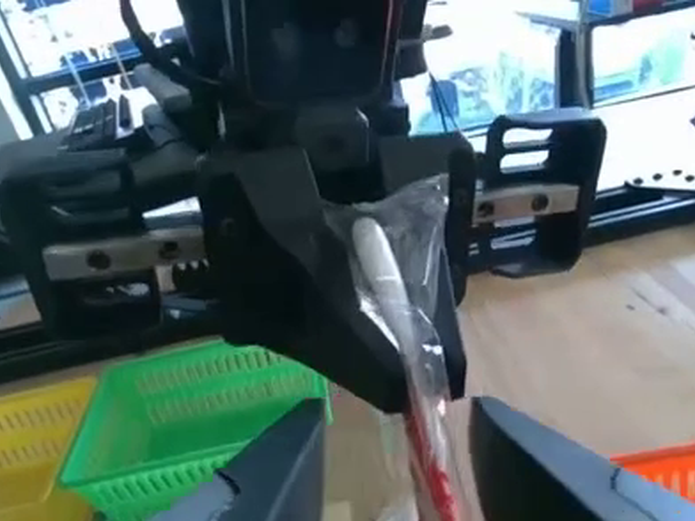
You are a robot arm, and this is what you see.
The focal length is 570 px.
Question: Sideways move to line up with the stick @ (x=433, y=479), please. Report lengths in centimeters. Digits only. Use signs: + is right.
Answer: 0.5

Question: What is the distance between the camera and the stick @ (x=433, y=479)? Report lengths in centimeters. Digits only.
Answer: 11.0

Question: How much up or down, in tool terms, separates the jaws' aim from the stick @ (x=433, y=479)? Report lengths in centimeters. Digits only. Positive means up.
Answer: -1.2

